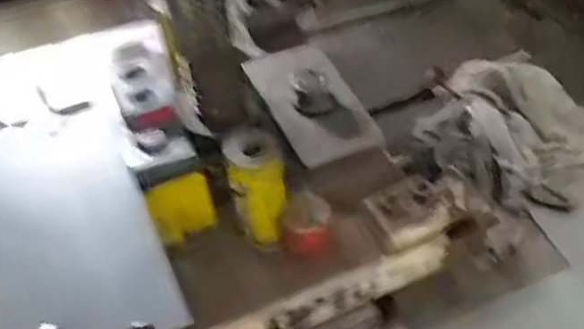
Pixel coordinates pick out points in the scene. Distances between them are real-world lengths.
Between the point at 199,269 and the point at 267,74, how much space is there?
0.730 ft

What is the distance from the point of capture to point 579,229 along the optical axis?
71.5 cm

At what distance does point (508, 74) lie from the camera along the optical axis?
2.589 feet

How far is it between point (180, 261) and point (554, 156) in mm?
456

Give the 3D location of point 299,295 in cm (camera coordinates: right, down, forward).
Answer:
(0.7, 10.7, 54.3)

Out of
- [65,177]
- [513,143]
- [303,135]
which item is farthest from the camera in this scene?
[513,143]

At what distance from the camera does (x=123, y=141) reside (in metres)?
0.536

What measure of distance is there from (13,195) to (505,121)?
1.719 feet

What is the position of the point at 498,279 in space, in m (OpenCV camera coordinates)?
(0.218, 0.121, 0.679)

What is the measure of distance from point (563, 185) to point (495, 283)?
147mm

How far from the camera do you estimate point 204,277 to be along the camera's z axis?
54.9 centimetres

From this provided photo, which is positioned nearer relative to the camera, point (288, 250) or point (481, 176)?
point (288, 250)

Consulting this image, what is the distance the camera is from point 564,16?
2.620 meters

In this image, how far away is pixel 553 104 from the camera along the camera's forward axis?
779 millimetres

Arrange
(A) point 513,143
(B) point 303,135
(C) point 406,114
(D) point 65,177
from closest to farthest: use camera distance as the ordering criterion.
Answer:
(D) point 65,177
(B) point 303,135
(A) point 513,143
(C) point 406,114

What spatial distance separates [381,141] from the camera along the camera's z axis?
1.986 ft

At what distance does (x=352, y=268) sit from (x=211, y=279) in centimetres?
11.5

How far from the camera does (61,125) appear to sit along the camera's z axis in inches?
21.60

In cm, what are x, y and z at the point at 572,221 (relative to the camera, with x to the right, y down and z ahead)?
(31.7, 6.4, 71.9)

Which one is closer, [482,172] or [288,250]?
[288,250]

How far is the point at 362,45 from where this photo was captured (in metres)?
0.987

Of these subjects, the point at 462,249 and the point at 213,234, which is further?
the point at 462,249

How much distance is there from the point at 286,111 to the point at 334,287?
18.0cm
